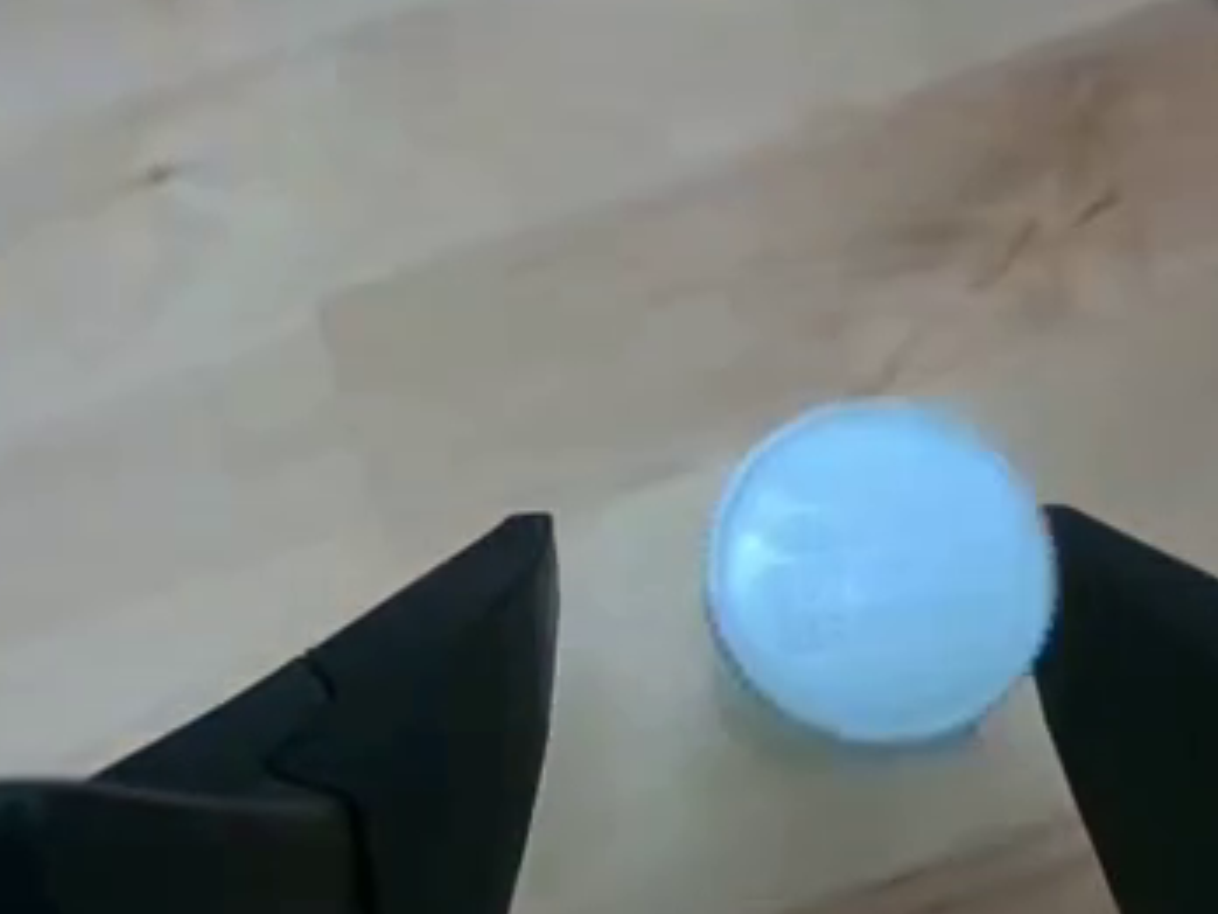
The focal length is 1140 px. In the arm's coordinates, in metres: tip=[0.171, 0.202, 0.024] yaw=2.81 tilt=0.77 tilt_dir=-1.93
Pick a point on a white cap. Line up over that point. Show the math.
White cap: at (887, 586)
Going straight down, the gripper lands at: (788, 561)
Error right in the picture ≈ 0.004 m
Error up in the picture ≈ -0.008 m
Picture right, in the arm's axes = (cos(yaw), sin(yaw)) = (cos(2.81), sin(2.81)) = (-0.946, 0.326)
Picture up, in the arm's axes = (-sin(yaw), cos(yaw)) = (-0.326, -0.946)
Move = error right × picture right + error up × picture up = 0.004 × (-0.946, 0.326) + (-0.008) × (-0.326, -0.946) = (-0.001, 0.009) m
Goal = tip + move = (0.171, 0.202) + (-0.001, 0.009) = (0.170, 0.211) m
Distance to move = √((-0.001)² + 0.009²) = 0.009 m
Already lined up (within 0.02 m)? 0.009 < 0.02, so yes
